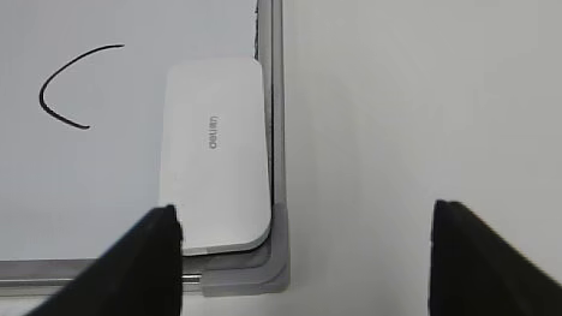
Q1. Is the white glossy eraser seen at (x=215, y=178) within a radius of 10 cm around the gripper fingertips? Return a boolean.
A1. false

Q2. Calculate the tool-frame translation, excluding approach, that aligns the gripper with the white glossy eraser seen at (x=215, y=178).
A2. 4.8 cm to the left and 9.7 cm down

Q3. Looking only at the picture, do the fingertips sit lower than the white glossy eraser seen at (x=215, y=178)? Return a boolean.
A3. true

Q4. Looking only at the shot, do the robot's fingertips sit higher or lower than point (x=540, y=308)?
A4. higher

